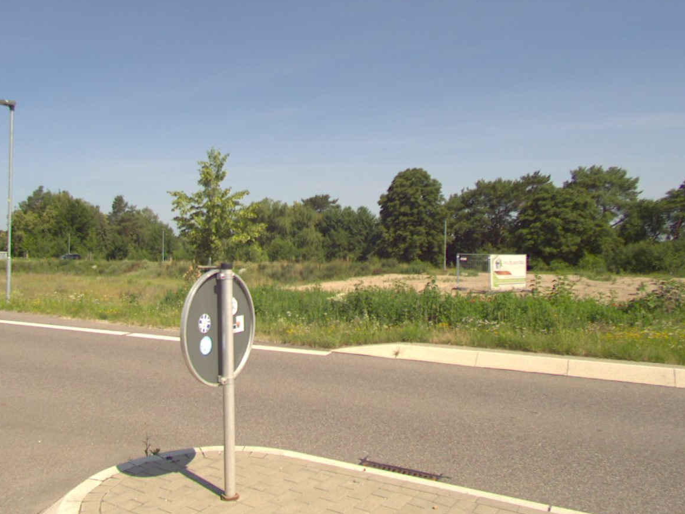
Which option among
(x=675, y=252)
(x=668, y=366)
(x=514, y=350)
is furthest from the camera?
(x=675, y=252)

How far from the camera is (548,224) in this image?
7201cm

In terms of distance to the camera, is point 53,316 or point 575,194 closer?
point 53,316

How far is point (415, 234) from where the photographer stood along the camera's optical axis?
7643 centimetres

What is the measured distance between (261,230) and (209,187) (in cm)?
189

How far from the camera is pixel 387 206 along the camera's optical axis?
77.2 meters

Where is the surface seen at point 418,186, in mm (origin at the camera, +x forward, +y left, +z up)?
(77829, -9546, 8834)

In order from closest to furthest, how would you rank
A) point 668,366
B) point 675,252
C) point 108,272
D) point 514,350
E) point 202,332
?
point 668,366 < point 514,350 < point 202,332 < point 675,252 < point 108,272

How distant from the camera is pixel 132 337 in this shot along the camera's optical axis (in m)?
9.32

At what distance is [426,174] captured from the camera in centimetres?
7879

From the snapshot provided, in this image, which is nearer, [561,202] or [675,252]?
[675,252]

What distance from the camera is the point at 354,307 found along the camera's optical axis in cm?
2126

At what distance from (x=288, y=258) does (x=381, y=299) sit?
187ft

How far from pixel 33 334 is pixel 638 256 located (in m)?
63.5

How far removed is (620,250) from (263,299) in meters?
60.9

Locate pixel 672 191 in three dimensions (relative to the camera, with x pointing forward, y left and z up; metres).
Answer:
(72.40, -36.46, 7.24)

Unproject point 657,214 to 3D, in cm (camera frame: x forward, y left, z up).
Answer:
(7452, -3591, 485)

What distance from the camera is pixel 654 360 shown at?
7396 millimetres

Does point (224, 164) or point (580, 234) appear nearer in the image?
point (224, 164)

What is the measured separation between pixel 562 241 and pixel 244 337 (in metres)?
67.7

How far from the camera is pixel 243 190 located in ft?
43.9

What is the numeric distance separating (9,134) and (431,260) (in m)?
71.4

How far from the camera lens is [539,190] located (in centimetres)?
7447
